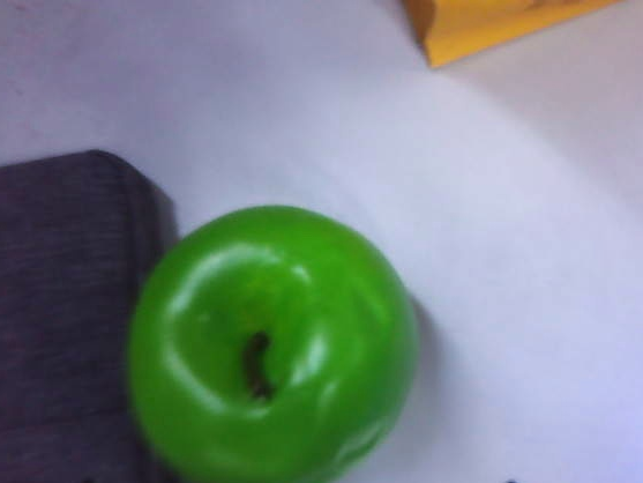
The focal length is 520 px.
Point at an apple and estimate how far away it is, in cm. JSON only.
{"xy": [274, 346], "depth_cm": 12.4}
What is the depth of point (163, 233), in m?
0.206
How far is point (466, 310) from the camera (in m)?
0.186
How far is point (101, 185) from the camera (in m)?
0.189
